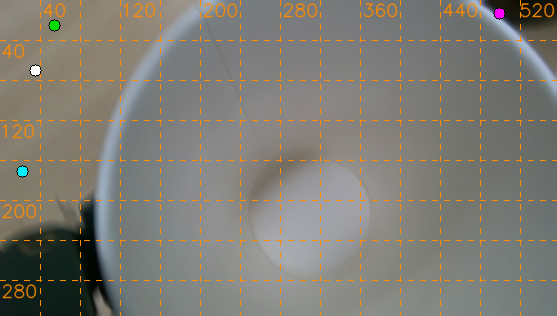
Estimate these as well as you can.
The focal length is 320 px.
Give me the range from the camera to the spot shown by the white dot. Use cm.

18

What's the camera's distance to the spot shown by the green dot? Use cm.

19

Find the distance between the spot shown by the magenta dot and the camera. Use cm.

19

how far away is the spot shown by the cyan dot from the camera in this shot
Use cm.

17

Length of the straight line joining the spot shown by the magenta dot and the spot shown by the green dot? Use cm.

27

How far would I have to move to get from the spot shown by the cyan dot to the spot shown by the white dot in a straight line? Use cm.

6

